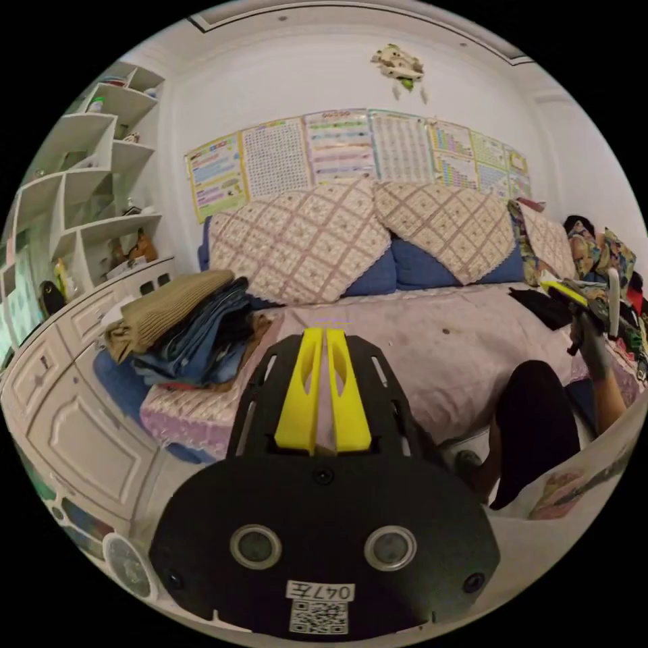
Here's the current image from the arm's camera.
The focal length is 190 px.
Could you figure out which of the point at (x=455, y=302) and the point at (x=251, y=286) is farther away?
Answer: point at (x=251, y=286)
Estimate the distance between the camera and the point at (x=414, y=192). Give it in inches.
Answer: 44.1
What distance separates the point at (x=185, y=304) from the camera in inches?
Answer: 21.4
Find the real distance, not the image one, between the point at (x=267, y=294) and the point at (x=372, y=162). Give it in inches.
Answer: 62.5
